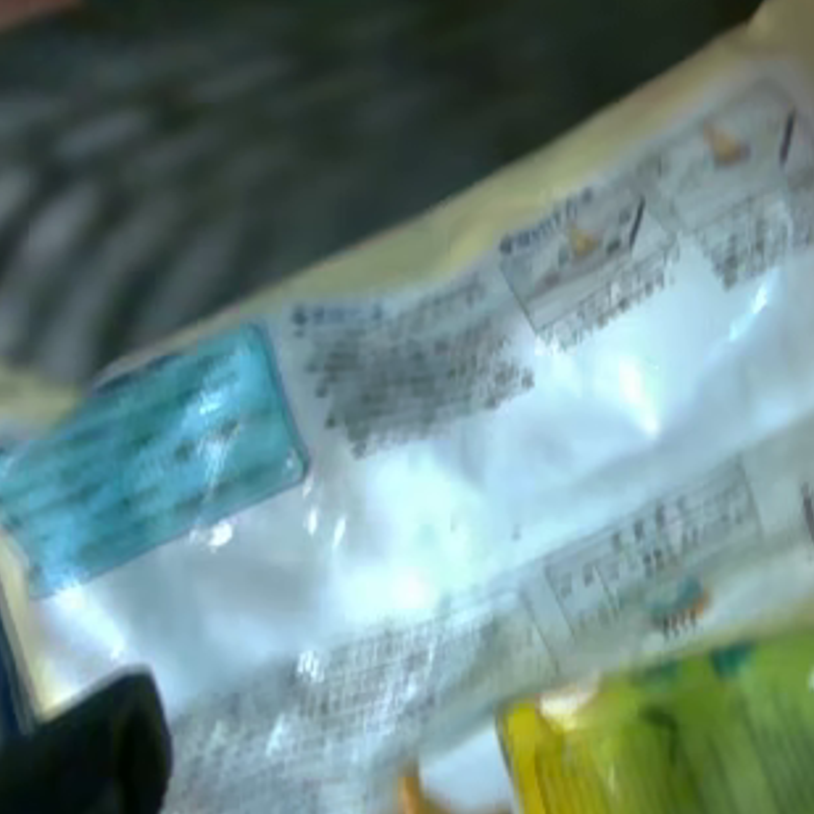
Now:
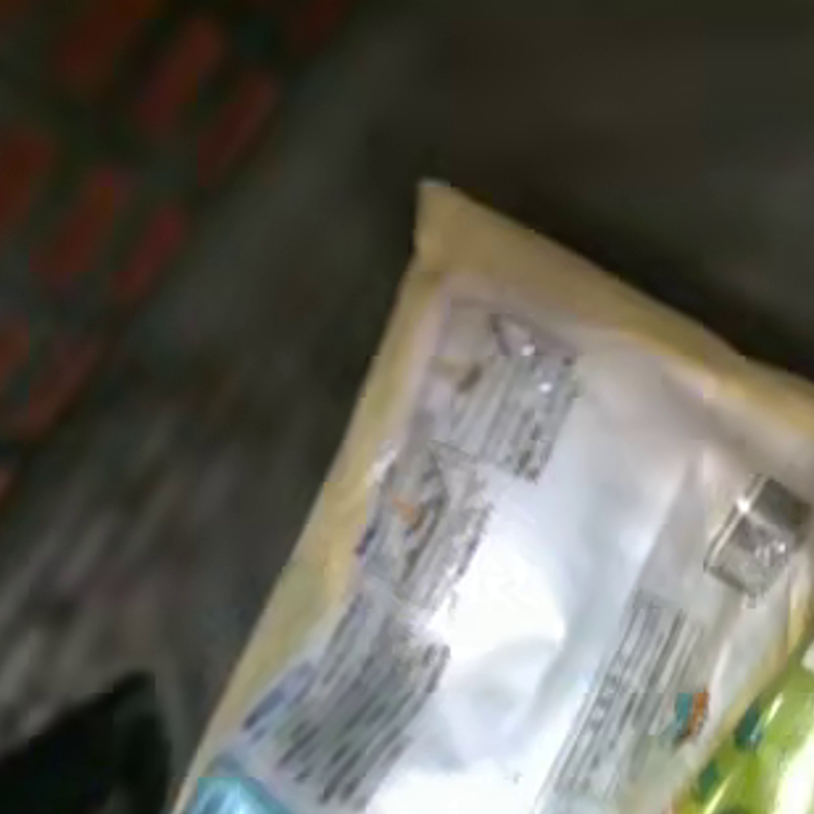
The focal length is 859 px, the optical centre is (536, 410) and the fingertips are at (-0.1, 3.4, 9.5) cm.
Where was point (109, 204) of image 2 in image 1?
out of view
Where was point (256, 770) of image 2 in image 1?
[281, 358]
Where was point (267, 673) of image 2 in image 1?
[339, 290]
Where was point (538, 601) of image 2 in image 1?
[648, 398]
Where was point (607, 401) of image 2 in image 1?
out of view
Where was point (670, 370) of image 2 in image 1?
out of view
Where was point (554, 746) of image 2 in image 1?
[570, 533]
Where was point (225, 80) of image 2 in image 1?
out of view
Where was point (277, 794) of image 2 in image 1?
[289, 390]
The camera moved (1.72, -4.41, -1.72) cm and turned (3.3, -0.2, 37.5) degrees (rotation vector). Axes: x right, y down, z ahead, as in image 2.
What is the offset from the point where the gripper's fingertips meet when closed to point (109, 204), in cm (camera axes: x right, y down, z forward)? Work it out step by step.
Match in image 1: out of view, so can't triangulate
Depth ≈ 18.0 cm
Right of the camera = (x − centre x) × depth ÷ focal length = (109 − 536) × 18.0 ÷ 859 = -8.9 cm
Down from the camera = (y − centre y) × depth ÷ focal length = (204 − 410) × 18.0 ÷ 859 = -4.3 cm
From the fingertips = (right, down, depth) − fingertips = (-8.9, -4.3, 18.0) − (-0.1, 3.4, 9.5) = (-8.8, -7.7, 8.5) cm
Is that point where the fingertips would close? no
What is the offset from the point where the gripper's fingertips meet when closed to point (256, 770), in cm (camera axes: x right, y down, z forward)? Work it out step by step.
Match in image 1: (281, 358)
Lens distortion: small
Corrected for the turn = (281, 358) rotated by (-3.3, 0.2, -37.5) degrees = (320, 569)
Parallax in y = 569 − 770 = -201 px
Pixels from centre = 569 − 410 = 159 px
Depth = (focal length × move down − pixels from centre × move ahead) ÷ parallax = (859 × (-4.41) − 159 × (-1.72)) ÷ (-201) = (-3788.19 − (-273.48)) ÷ (-201) = -3514.71 ÷ (-201) = 17.5 cm
Right of the camera = (x − centre x) × depth ÷ focal length = (256 − 536) × 17.5 ÷ 859 = -5.7 cm
Down from the camera = (y − centre y) × depth ÷ focal length = (770 − 410) × 17.5 ÷ 859 = 7.3 cm
From the fingertips = (right, down, depth) − fingertips = (-5.7, 7.3, 17.5) − (-0.1, 3.4, 9.5) = (-5.6, 3.9, 8.0) cm
Is that point where the fingertips would close? no
